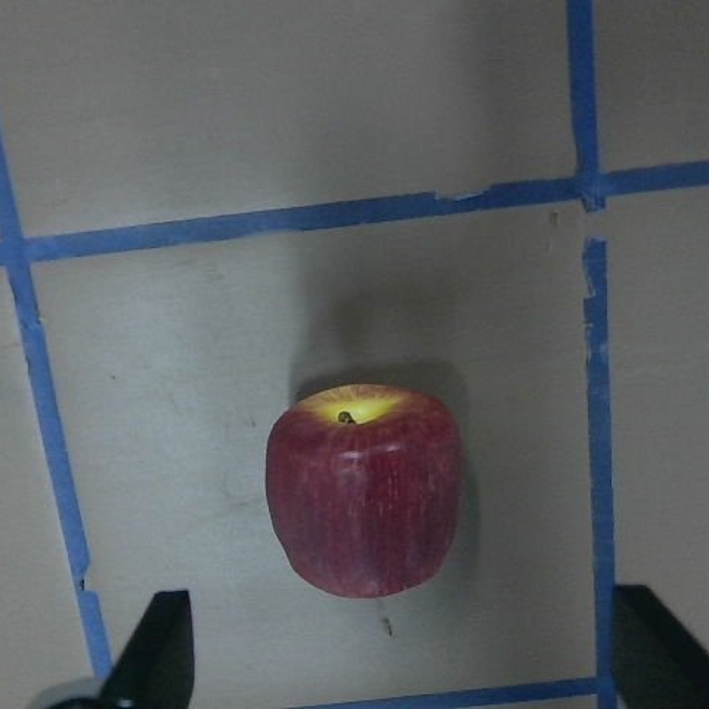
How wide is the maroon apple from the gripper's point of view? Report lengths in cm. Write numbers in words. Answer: seven centimetres
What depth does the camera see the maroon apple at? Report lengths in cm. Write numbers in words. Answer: twenty-three centimetres
